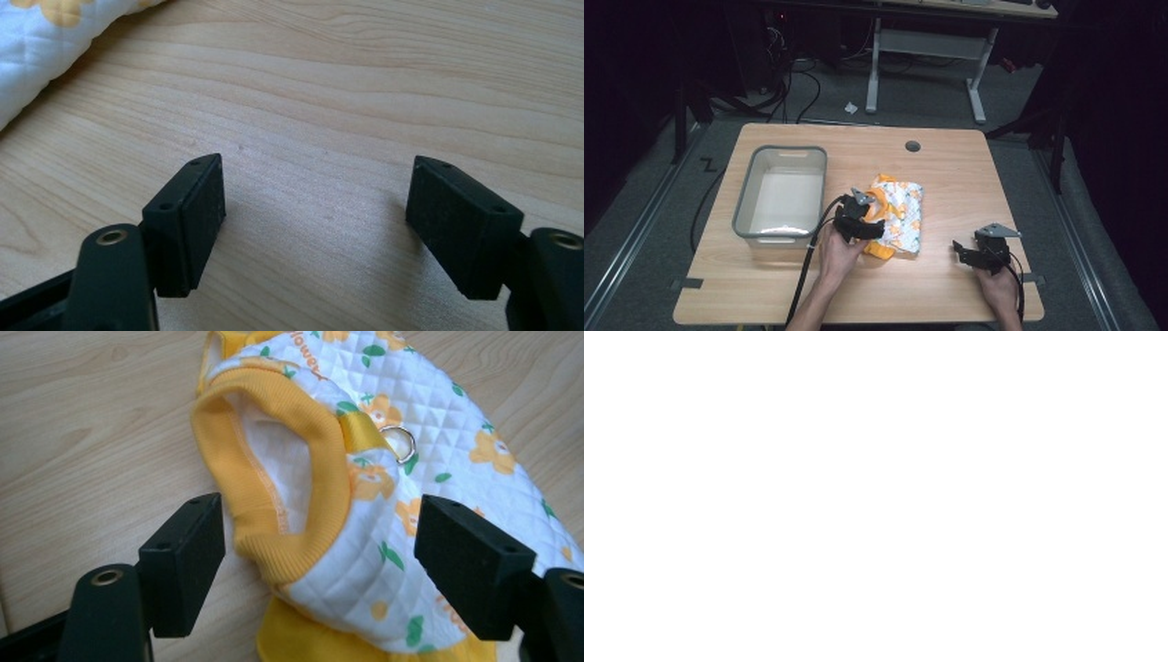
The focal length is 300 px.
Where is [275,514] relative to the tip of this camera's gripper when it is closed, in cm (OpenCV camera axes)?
(-1.7, 0.1, 2.9)

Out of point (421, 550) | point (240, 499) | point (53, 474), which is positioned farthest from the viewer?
point (53, 474)

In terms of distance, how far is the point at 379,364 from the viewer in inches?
7.25

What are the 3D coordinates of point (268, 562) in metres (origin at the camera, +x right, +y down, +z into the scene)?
(-0.009, 0.025, 0.112)

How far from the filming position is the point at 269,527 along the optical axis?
136 millimetres

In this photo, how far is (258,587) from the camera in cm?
14.7

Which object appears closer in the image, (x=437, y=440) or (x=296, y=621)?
(x=296, y=621)

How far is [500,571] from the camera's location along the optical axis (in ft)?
0.21

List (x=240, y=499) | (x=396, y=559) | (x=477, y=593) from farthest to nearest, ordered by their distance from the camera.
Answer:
(x=240, y=499), (x=396, y=559), (x=477, y=593)

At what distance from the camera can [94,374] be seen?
0.20 metres

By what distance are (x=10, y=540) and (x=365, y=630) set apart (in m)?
0.17

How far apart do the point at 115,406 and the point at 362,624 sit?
192 mm

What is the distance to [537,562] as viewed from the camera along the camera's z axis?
0.431ft

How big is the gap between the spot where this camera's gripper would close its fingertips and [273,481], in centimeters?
4.3

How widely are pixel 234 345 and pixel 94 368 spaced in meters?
0.10

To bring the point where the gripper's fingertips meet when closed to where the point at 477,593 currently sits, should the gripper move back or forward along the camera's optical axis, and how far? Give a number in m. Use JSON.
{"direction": "back", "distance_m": 0.042}

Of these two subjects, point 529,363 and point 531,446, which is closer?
point 531,446

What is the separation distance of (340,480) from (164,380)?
15.2 cm

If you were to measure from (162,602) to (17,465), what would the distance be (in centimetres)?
16.5

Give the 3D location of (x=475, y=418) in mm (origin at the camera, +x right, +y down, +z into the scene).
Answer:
(100, -43, 162)

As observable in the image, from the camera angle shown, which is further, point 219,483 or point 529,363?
point 529,363

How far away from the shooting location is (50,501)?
15.9 cm

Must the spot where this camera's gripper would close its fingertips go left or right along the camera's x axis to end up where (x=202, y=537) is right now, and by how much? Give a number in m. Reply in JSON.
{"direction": "left", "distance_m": 0.033}

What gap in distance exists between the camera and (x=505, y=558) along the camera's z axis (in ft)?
0.21

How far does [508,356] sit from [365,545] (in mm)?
236

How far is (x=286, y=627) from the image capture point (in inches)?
4.83

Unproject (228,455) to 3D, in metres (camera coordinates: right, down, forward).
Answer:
(-0.032, -0.021, 0.151)
